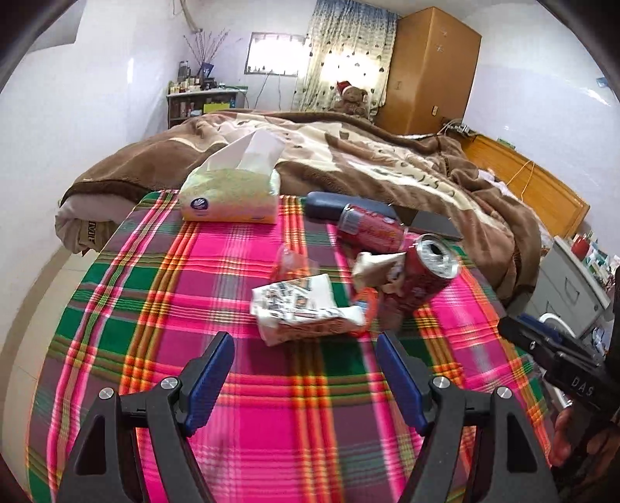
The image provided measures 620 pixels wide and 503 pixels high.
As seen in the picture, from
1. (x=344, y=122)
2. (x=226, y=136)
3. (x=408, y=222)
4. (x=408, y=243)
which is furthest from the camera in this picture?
(x=344, y=122)

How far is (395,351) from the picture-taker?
0.095 meters

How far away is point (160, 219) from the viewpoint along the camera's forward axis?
292 millimetres

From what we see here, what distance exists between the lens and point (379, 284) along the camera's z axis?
9.27 inches

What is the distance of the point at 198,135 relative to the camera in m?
0.678

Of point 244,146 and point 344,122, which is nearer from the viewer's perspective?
point 244,146

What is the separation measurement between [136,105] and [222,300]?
74.47 inches

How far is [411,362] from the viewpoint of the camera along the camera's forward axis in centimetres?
8.6

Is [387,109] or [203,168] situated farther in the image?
[387,109]

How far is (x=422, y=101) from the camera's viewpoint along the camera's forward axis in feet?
4.573

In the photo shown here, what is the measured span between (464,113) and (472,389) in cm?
231.4

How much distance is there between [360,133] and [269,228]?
1274 mm

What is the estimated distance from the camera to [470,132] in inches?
51.51

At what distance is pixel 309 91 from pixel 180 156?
6.857 feet

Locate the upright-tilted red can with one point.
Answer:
(427,271)

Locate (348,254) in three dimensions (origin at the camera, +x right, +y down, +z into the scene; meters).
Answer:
(0.052, -0.024, 0.299)

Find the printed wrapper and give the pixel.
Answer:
(306,309)

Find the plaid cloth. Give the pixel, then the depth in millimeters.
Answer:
(193, 271), 233 millimeters

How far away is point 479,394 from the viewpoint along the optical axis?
65 millimetres

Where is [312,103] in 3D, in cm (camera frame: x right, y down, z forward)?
(4.9, -171.4, 197.1)
